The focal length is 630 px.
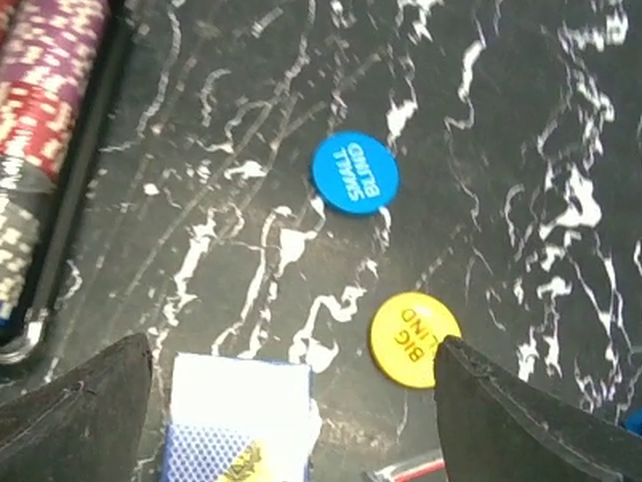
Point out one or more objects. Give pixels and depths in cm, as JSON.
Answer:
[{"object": "bench", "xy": [583, 72], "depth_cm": 43.6}, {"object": "blue deck", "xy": [236, 461], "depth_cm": 27.4}, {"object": "case", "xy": [108, 56], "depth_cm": 31.5}]

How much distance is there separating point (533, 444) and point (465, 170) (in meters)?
0.311

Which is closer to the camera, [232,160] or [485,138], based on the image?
[232,160]

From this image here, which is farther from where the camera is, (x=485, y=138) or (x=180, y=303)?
(x=485, y=138)

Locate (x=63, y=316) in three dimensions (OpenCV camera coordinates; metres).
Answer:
(-0.125, 0.036, 0.297)

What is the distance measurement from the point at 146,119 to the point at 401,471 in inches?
9.01

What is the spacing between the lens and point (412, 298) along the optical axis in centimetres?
33.9

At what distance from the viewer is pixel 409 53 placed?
40.5 centimetres

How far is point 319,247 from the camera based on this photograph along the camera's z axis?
343mm

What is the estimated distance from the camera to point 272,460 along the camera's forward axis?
0.278m

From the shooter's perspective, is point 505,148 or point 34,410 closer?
point 34,410

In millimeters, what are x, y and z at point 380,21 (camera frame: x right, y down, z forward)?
(37, -140, 409)

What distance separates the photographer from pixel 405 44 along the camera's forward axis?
0.407 metres

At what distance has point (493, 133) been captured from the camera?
39.9 cm

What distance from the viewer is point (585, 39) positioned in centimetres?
44.8

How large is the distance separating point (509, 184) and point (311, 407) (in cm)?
18.4

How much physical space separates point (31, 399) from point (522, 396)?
0.265 ft

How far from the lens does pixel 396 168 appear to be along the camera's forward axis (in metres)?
0.365
